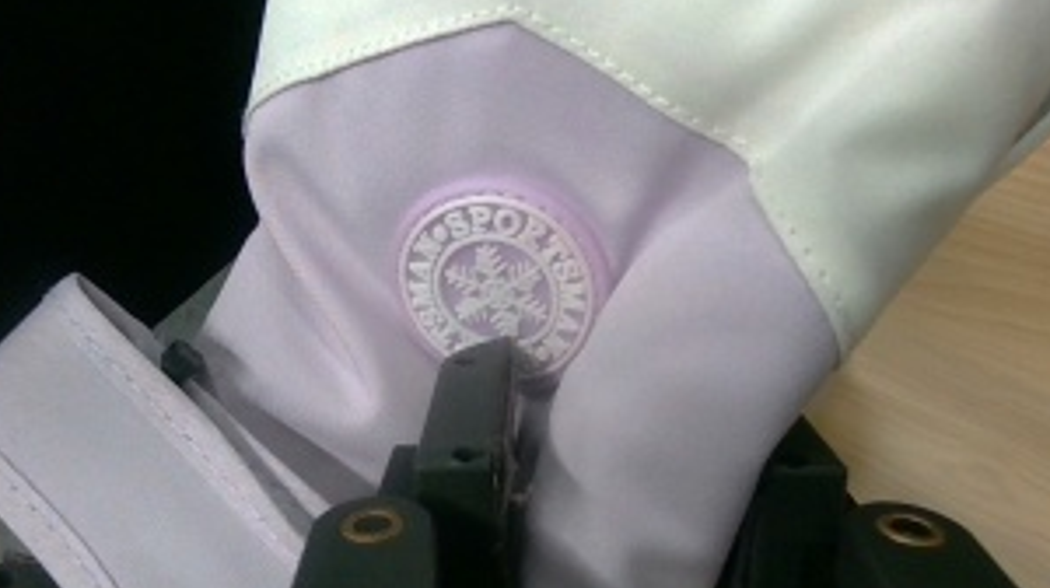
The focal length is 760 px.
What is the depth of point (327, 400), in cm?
10.6
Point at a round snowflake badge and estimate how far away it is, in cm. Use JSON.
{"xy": [491, 264], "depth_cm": 8.8}
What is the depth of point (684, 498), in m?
0.077
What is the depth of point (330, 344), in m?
0.102
